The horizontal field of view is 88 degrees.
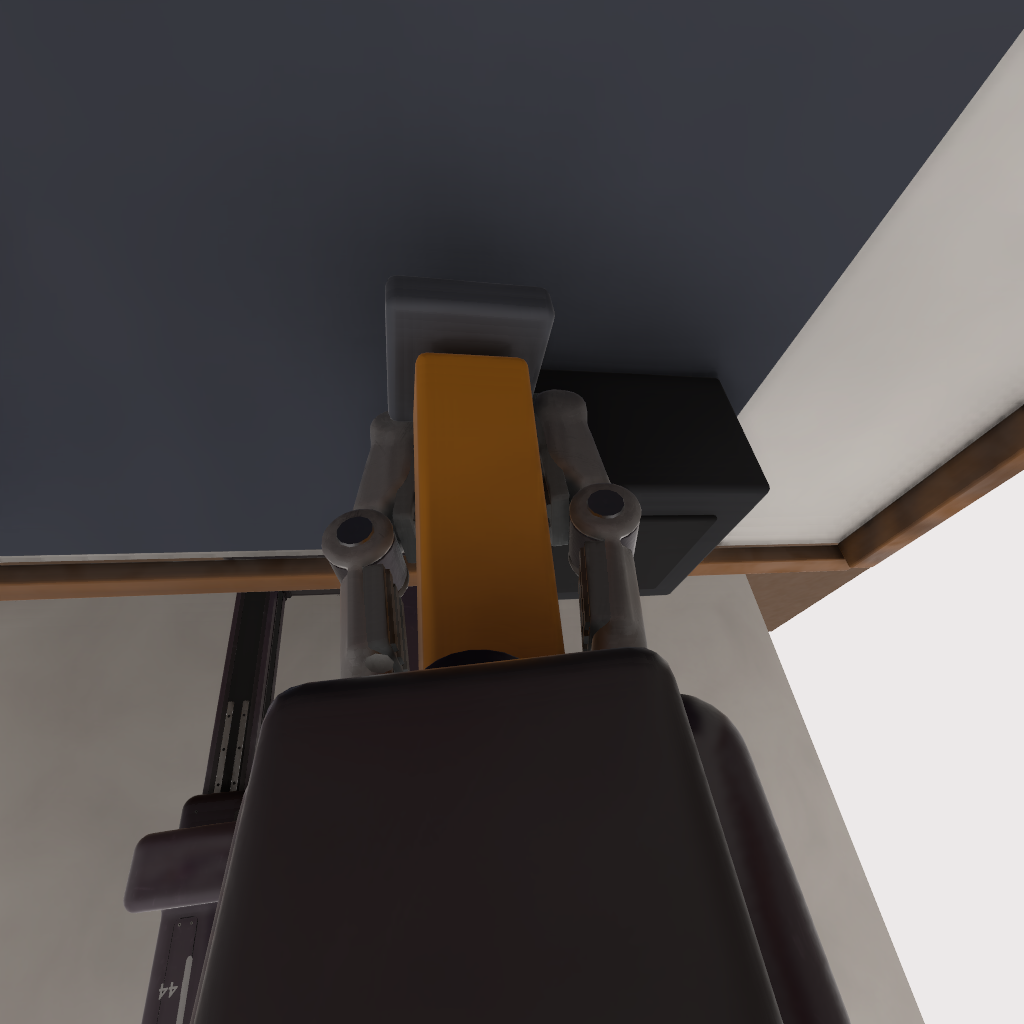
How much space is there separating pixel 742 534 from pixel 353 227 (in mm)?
307

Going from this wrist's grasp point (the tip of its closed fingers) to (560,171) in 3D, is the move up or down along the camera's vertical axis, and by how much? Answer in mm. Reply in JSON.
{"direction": "up", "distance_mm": 56}

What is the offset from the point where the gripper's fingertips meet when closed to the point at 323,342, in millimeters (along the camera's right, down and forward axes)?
(-41, -30, 15)

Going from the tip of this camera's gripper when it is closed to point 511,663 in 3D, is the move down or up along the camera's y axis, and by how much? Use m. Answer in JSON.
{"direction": "down", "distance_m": 0.024}

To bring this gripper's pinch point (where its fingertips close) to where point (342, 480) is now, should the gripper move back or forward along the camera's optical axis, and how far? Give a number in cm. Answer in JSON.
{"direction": "forward", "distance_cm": 6.2}

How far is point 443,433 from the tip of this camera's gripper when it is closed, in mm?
35

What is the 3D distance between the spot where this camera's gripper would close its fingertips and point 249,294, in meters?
0.064

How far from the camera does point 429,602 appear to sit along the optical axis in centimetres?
7.3

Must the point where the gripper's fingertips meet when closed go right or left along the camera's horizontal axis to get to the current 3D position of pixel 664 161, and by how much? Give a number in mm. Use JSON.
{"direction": "right", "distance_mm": 38}

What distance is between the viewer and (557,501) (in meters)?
0.099

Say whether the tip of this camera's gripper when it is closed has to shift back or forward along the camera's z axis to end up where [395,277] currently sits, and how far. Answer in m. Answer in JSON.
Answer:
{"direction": "back", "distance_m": 0.027}

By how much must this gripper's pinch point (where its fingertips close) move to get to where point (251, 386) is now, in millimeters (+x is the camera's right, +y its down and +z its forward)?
(-63, -21, 24)

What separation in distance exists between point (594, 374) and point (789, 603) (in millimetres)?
2885

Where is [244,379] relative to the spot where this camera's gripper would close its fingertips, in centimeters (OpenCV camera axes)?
(-6.4, -2.3, 2.2)

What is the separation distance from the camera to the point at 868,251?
18.0 cm

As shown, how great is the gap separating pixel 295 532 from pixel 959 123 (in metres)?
0.246

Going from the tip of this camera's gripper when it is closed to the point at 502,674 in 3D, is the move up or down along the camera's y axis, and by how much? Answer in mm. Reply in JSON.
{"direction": "down", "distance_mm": 25}

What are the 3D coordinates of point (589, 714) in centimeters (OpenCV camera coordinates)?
(0.5, 1.4, 3.7)

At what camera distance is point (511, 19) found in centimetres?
8.7

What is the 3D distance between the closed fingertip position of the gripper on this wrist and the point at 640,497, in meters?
0.043
